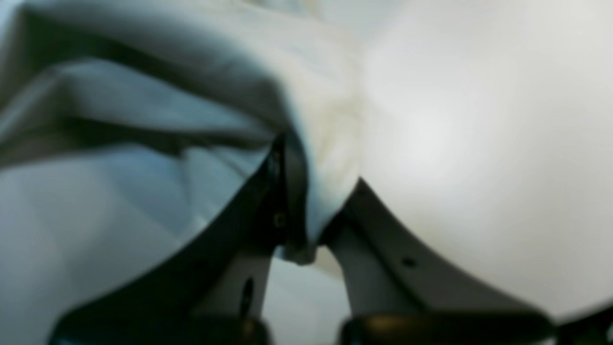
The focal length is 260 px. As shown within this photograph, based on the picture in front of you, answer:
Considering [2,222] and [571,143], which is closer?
[2,222]

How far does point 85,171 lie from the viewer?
6.98 inches

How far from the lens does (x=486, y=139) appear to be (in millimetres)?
235

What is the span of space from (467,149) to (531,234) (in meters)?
0.10

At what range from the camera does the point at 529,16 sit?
0.26 meters

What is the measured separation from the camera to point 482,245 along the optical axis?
8.88 inches

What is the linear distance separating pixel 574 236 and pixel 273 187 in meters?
0.30

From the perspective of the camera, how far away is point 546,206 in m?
0.24

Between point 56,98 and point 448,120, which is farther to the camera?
point 448,120

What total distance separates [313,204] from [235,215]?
0.03 metres

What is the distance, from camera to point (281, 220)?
9.6cm

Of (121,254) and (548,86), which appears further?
(548,86)

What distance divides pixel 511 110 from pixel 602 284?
18.6 centimetres

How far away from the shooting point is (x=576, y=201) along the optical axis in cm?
24.3

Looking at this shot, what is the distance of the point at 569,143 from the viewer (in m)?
0.25

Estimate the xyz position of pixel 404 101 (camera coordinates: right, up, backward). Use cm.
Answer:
(8.4, 6.2, -22.8)

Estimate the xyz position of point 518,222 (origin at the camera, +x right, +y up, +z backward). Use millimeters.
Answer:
(189, -44, -233)

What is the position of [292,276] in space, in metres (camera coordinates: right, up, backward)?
(-0.011, -0.079, -0.201)

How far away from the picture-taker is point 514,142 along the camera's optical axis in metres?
0.24

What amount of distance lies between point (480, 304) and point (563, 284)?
286 mm

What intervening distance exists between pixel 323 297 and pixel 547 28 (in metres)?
0.34
